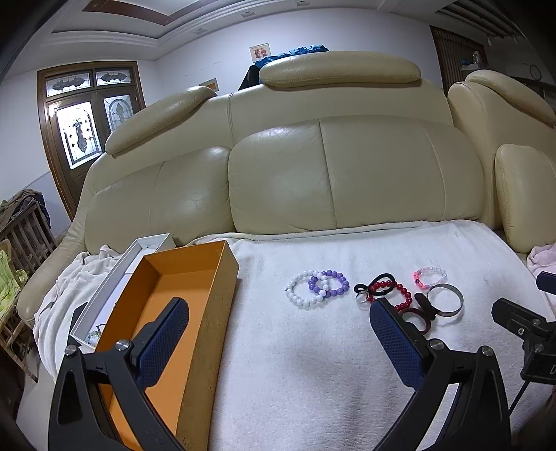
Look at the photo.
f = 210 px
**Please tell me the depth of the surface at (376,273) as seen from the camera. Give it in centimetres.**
30.5 cm

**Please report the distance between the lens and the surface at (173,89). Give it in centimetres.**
322.1 cm

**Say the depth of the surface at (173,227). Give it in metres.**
0.516 m

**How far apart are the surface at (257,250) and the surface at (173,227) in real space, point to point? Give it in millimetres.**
255 mm

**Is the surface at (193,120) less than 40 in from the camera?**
yes

